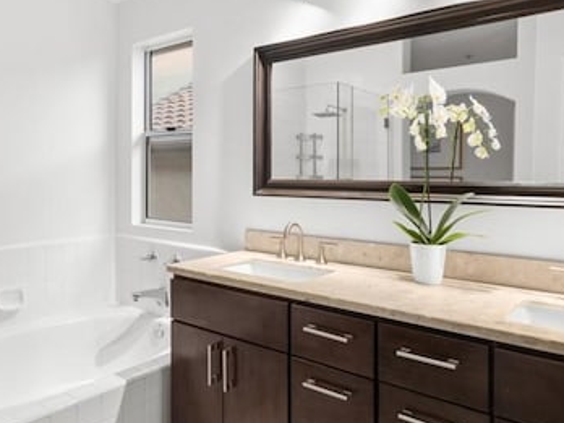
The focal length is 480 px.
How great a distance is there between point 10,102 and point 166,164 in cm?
102

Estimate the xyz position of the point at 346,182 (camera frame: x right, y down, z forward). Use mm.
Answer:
(277, -137, 2214)

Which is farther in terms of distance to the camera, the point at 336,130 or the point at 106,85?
the point at 106,85

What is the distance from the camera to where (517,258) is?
1.86 metres

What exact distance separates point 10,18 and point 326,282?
227 centimetres

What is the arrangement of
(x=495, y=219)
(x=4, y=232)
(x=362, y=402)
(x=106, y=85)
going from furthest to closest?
(x=106, y=85), (x=4, y=232), (x=495, y=219), (x=362, y=402)

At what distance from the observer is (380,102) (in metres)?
2.10

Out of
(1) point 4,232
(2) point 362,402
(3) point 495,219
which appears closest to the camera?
(2) point 362,402

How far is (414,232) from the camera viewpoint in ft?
6.26

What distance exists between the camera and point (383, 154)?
2.10 metres

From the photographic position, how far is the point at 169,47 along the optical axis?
9.85 feet

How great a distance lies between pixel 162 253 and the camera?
114 inches

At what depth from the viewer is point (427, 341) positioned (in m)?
1.47

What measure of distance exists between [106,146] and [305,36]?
158cm

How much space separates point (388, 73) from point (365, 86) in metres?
0.11

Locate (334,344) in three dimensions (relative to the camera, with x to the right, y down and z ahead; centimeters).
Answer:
(16, 43, 164)

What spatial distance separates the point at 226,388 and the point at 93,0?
2517mm

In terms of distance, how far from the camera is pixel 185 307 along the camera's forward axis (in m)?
2.01

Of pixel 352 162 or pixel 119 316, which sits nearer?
pixel 352 162

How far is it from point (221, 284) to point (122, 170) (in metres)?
1.59

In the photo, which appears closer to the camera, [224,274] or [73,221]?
[224,274]

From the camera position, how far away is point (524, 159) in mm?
1807

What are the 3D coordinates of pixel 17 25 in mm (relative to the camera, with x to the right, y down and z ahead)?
(-1529, -1078, 2493)
